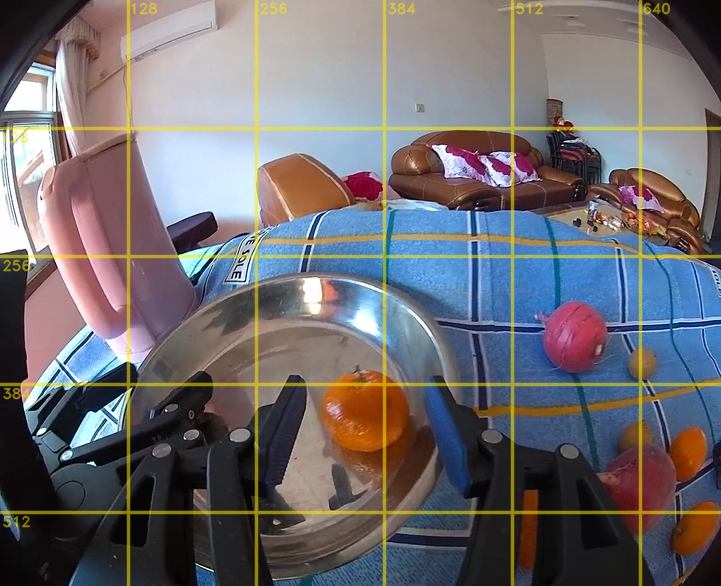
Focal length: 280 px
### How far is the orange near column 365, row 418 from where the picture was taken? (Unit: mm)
128 mm

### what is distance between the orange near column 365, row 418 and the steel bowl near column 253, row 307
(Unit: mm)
160 mm

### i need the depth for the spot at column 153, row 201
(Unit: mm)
215 mm

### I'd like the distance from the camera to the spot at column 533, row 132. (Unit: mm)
2627 mm

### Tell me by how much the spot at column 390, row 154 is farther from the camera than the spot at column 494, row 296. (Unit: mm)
2028 mm

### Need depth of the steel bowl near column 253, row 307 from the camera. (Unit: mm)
238 mm

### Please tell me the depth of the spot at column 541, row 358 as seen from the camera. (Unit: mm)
175 mm

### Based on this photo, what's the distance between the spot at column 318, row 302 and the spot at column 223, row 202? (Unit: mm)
2176 mm

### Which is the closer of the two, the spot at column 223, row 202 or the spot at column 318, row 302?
the spot at column 318, row 302

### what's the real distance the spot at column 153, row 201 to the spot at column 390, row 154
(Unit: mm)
2456 mm

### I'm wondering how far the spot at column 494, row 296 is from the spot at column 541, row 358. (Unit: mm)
66 mm

